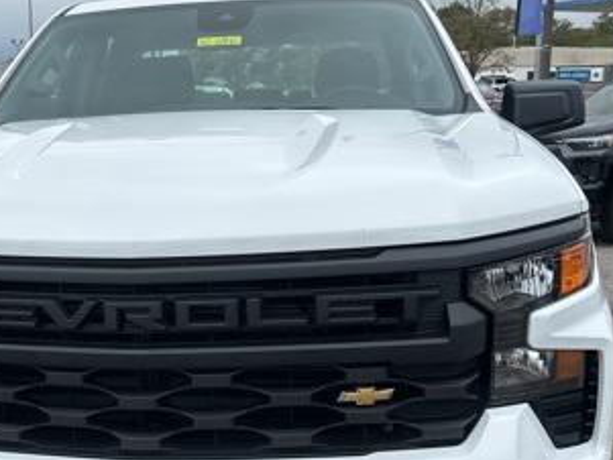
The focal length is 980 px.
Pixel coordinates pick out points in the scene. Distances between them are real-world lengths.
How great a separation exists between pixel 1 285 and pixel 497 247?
1047 mm

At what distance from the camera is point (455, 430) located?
2.09 metres

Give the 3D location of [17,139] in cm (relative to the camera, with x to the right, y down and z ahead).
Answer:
(-87, -28, 291)

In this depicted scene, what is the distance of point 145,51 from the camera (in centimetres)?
384

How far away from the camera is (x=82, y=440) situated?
2.09 metres

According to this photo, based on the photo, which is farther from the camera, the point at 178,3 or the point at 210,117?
the point at 178,3

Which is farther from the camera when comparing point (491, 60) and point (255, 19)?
point (491, 60)

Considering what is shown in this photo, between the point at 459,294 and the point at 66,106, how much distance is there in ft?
6.74

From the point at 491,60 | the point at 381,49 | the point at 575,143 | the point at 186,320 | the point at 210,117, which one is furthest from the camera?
the point at 491,60

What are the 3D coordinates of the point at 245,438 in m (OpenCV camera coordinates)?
(-0.13, 0.44, 2.07)

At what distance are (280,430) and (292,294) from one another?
0.98ft

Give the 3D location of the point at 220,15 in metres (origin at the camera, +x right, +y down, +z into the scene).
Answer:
(-0.35, -0.86, 4.00)

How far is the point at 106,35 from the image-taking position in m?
3.99

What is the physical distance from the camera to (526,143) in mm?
2858

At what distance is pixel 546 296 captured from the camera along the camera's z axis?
218 cm

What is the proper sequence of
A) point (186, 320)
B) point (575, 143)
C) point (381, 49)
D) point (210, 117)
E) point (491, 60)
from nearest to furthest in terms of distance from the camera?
point (186, 320)
point (210, 117)
point (381, 49)
point (575, 143)
point (491, 60)

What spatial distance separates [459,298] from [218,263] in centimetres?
50

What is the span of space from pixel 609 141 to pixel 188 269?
8713mm

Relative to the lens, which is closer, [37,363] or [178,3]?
[37,363]

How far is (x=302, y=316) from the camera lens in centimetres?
203

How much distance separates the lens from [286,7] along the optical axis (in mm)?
4053

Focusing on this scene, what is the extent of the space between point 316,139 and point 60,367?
0.99 metres

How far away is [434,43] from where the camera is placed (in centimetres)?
386
